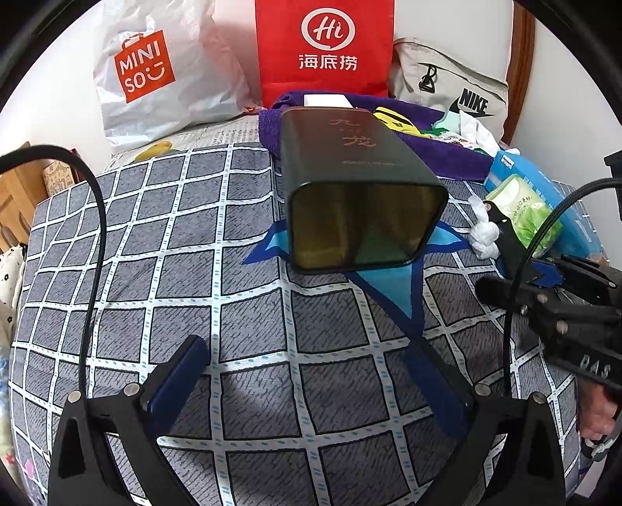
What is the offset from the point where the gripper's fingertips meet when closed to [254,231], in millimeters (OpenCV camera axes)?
(-34, -60, 21)

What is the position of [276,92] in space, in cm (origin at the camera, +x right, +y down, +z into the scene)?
(-5.2, -30.5, 32.4)

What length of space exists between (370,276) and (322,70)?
0.366 meters

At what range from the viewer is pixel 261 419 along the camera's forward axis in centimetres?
8.4

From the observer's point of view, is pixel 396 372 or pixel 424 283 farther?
pixel 424 283

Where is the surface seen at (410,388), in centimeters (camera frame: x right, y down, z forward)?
(4.8, 5.5, 9.4)

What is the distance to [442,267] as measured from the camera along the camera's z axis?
14.1 cm

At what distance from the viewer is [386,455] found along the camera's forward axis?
0.075 metres

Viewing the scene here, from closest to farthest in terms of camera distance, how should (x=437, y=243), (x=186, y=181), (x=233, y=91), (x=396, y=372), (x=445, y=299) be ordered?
(x=396, y=372)
(x=445, y=299)
(x=437, y=243)
(x=186, y=181)
(x=233, y=91)

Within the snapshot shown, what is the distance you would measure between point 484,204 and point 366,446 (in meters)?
0.204

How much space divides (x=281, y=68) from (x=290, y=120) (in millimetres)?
277

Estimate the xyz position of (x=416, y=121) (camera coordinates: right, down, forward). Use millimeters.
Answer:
(192, -260, 327)

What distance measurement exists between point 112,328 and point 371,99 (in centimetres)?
44.6

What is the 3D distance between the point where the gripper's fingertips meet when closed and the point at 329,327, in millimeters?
20

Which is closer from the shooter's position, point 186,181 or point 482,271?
point 482,271

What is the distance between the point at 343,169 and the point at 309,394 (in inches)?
3.83

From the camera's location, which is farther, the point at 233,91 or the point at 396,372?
the point at 233,91

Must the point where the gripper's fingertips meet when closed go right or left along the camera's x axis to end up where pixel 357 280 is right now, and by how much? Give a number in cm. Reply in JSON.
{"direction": "right", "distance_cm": 3.0}

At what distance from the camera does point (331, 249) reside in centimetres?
12.5

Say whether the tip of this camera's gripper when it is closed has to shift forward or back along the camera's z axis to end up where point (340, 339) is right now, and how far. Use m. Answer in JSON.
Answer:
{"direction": "back", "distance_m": 0.019}

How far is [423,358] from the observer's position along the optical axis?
8.4cm

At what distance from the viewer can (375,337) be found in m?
0.111

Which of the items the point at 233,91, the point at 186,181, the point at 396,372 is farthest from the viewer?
the point at 233,91

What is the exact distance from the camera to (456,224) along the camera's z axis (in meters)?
0.171

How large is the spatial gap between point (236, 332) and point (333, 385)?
0.051 meters

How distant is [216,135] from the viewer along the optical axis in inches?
10.74

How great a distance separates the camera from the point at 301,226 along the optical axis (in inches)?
4.29
